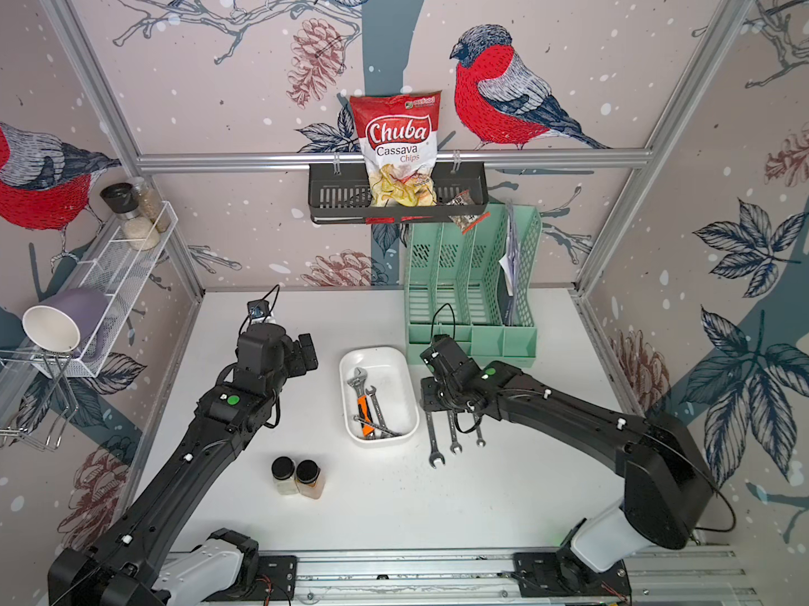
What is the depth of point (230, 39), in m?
0.788
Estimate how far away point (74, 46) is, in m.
0.754
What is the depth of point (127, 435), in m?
0.930
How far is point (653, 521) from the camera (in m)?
0.451
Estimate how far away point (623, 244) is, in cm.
110.5
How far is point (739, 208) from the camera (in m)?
0.739
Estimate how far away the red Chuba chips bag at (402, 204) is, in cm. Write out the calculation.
True span ≈ 14.4 cm
Endpoints: (370, 205), (435, 203)
Apparent span = √((435 − 370)² + (205 − 203)²) = 65 px
Focal length ≈ 400 px
Depth = focal length × true span / apparent span = 400 × 14.4 / 65 = 88.6 cm
